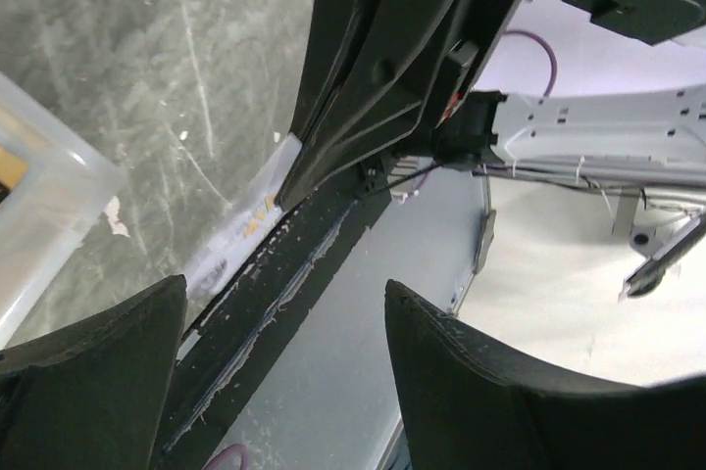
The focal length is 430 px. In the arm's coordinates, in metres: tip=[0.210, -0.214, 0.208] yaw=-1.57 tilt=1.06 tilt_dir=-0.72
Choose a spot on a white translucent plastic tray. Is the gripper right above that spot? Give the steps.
White translucent plastic tray: at (18, 254)
Where the gripper would land: (59, 227)
Error right in the picture ≈ -0.041 m
Error up in the picture ≈ -0.003 m
Picture right, in the arm's axes = (cos(yaw), sin(yaw)) = (cos(-1.57), sin(-1.57)) = (0.001, -1.000)
Picture up, in the arm's axes = (-sin(yaw), cos(yaw)) = (1.000, 0.001)
Move = error right · picture right + error up · picture up = -0.041 · (0.001, -1.000) + (-0.003) · (1.000, 0.001) = (-0.003, 0.041) m
Goal = tip + move = (0.210, -0.214) + (-0.003, 0.041) = (0.207, -0.173) m
Distance to move = √((-0.003)² + 0.041²) = 0.041 m
Lined up (within 0.02 m)? 0.041 ≥ 0.02, so no
